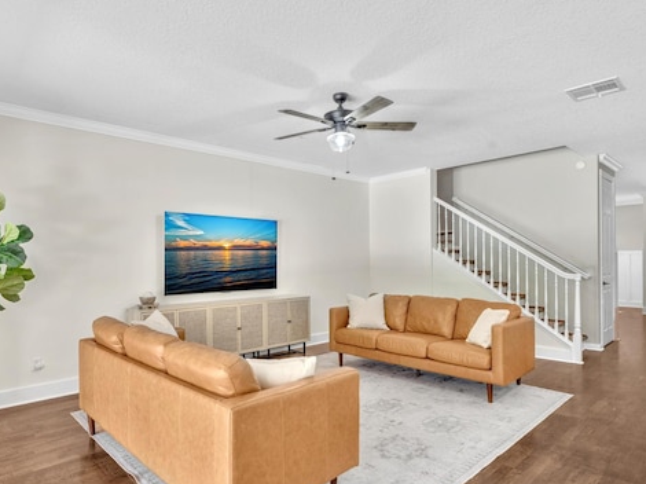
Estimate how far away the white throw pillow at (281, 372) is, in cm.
214.1
